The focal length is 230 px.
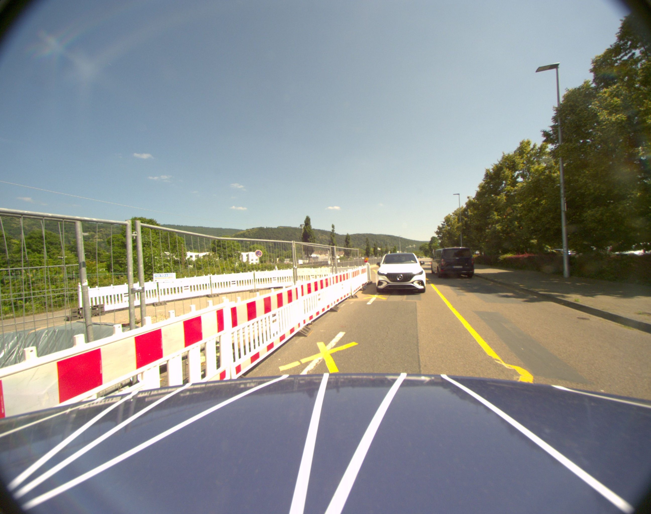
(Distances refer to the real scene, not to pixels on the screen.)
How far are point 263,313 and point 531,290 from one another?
10688 millimetres

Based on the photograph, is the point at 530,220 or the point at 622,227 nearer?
the point at 622,227

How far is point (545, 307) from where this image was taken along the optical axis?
6.79 meters

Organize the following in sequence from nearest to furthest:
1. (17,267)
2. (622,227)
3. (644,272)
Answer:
(644,272), (622,227), (17,267)

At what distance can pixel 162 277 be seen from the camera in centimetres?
1606

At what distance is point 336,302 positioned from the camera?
7225 millimetres

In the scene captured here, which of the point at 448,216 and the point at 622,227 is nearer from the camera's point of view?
the point at 622,227

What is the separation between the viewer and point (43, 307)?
10.4 m

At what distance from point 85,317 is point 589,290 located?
18.3 m

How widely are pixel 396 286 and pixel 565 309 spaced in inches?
190

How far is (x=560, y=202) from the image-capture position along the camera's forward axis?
10989mm

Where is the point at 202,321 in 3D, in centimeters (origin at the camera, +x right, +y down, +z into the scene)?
(-127, 63, 234)

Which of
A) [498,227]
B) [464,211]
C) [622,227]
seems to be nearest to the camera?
[622,227]

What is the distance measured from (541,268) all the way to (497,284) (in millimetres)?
4298

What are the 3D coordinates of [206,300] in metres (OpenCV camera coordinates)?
(-5.83, 1.98, 11.04)

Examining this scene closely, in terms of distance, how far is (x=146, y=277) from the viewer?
48.9 feet

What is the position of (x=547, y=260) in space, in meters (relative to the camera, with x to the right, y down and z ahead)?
(12.07, 0.04, 12.48)

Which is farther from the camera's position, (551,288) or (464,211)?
(464,211)

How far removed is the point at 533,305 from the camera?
710 cm

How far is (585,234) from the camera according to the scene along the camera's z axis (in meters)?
10.9

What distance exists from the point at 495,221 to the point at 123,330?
2502cm

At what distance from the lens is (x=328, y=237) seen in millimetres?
30506

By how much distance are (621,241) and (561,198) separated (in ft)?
9.16
